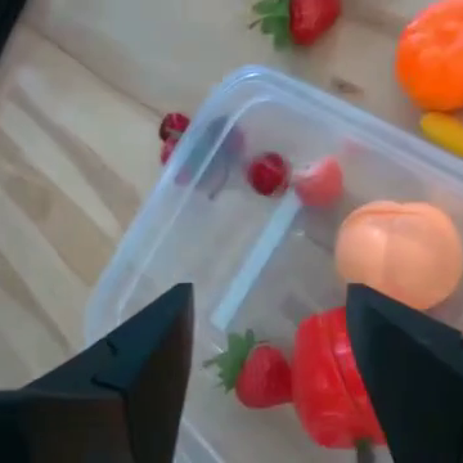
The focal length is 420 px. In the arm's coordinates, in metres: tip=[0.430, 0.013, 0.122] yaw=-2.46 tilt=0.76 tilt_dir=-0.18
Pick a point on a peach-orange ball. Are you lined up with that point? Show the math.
Peach-orange ball: pixel (398, 251)
Going straight down, the gripper lands at: (391, 306)
Error right in the image ≈ 0.015 m
Error up in the image ≈ 0.021 m
Image right, in the arm's axes = (cos(yaw), sin(yaw)) = (cos(-2.46), sin(-2.46)) = (-0.777, -0.630)
Image up, in the arm's axes = (-sin(yaw), cos(yaw)) = (0.630, -0.777)
Move = error right * image right + error up * image up = 0.015 * (-0.777, -0.630) + 0.021 * (0.630, -0.777) = (0.002, -0.026) m
Target = tip + move = (0.430, 0.013) + (0.002, -0.026) = (0.432, -0.013) m
Length of the move = sqrt(0.002^2 + (-0.026)^2) = 0.026 m
Lined up (within 0.02 m)? 0.026 >= 0.02, so no
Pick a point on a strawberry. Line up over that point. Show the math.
Strawberry: pixel (263, 374)
Going straight down, the gripper lands at: (391, 306)
Error right in the image ≈ -0.058 m
Error up in the image ≈ -0.034 m
Image right, in the arm's axes = (cos(yaw), sin(yaw)) = (cos(-2.46), sin(-2.46)) = (-0.777, -0.630)
Image up, in the arm's axes = (-sin(yaw), cos(yaw)) = (0.630, -0.777)
Move = error right * image right + error up * image up = -0.058 * (-0.777, -0.630) + (-0.034) * (0.630, -0.777) = (0.024, 0.063) m
Target = tip + move = (0.430, 0.013) + (0.024, 0.063) = (0.454, 0.076) m
Length of the move = sqrt(0.024^2 + 0.063^2) = 0.067 m
Lined up before moving (within 0.02 m)? 0.067 >= 0.02, so no
